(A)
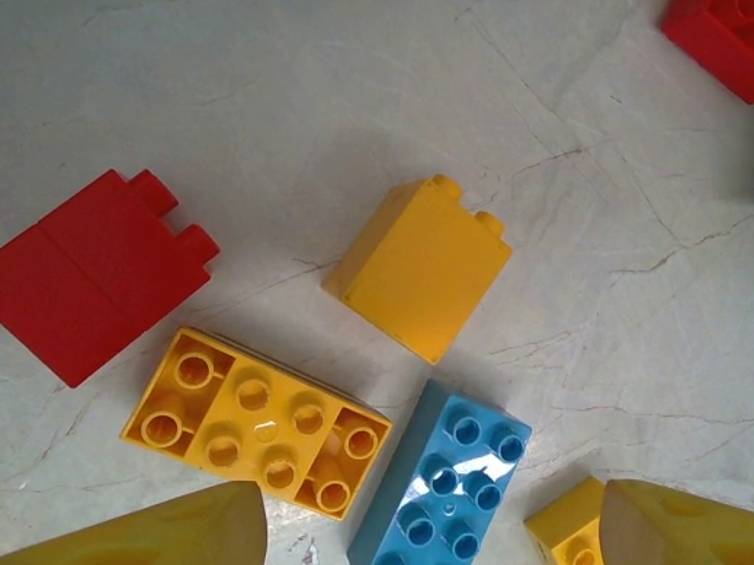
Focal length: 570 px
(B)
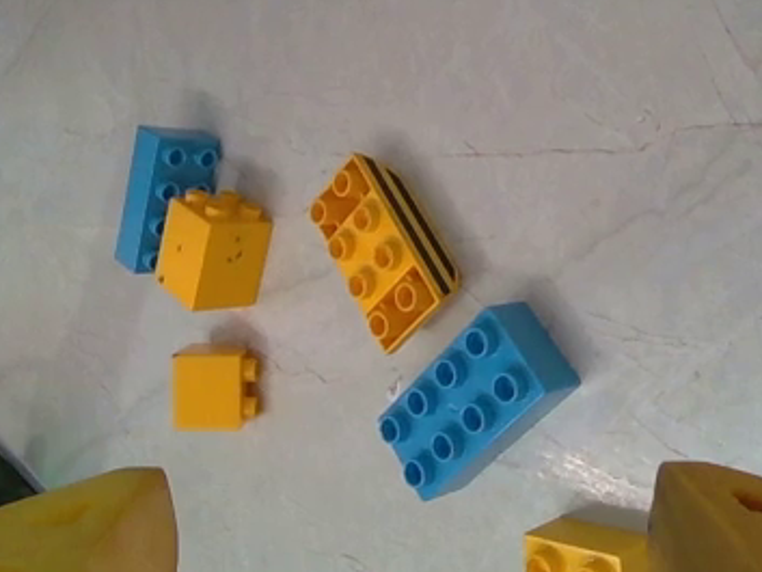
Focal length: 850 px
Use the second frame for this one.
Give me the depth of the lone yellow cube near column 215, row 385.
13.8 in.
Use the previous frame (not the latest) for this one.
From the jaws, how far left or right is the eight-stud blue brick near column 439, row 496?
0.1 in right.
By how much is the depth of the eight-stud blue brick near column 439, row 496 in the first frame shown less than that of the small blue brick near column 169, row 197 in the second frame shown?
8.2 in.
